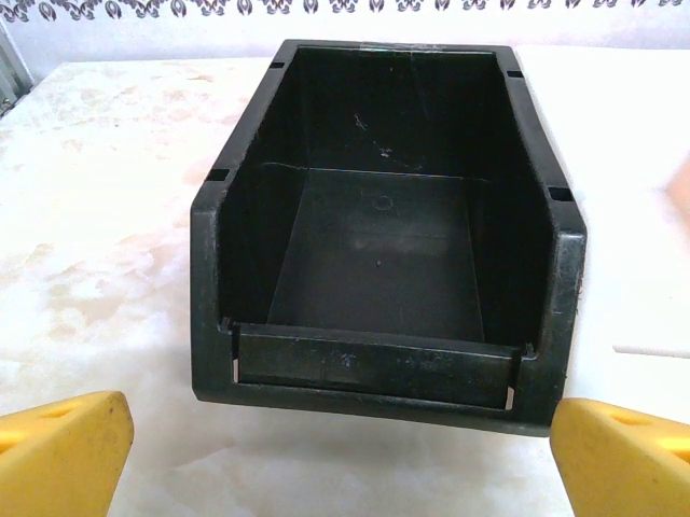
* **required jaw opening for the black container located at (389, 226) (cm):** 12.0
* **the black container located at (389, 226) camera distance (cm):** 23.7
